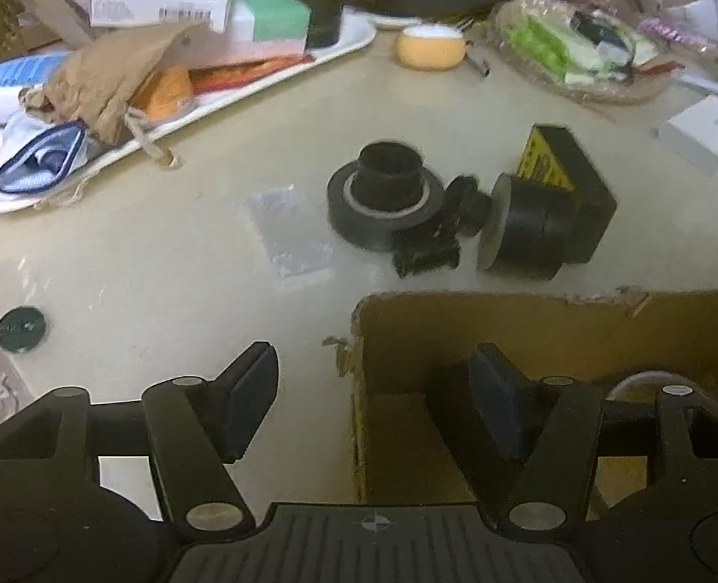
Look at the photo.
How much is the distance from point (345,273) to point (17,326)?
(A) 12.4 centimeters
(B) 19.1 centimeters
B

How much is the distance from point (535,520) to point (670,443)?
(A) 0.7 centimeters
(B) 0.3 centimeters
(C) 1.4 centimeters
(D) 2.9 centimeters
D

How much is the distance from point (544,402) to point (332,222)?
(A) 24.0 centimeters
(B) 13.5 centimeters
A

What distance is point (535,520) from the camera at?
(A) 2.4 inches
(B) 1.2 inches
A

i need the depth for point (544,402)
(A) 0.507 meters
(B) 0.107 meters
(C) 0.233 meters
B

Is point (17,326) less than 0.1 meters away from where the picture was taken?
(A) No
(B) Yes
A

